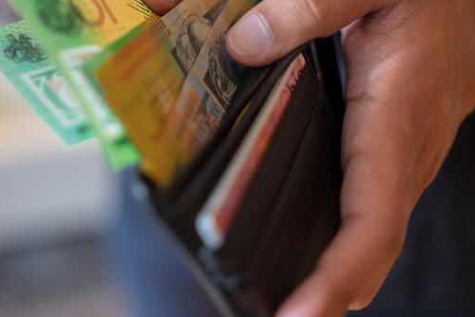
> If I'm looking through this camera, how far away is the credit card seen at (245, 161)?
around 37.6 cm
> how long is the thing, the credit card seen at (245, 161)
around 7.8 cm
